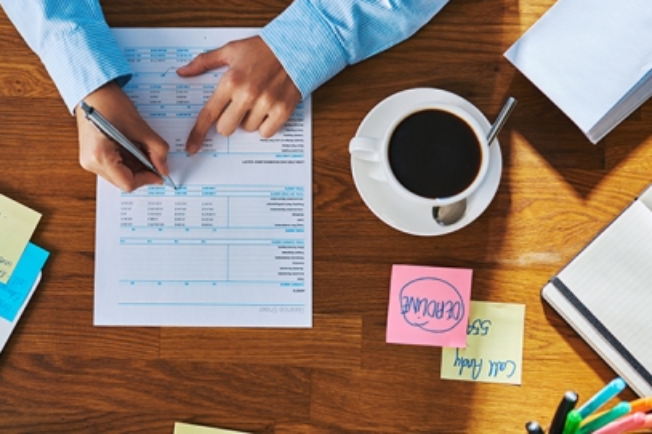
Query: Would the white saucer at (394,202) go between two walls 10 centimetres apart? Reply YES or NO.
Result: NO.
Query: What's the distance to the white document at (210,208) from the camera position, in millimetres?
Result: Roughly 906 millimetres.
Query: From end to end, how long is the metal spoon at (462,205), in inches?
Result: Maybe 5.4 inches.
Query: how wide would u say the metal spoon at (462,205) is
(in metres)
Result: About 0.029 metres.
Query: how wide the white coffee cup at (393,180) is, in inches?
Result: roughly 3.6 inches
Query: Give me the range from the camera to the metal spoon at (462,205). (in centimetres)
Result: Roughly 85.8 centimetres.
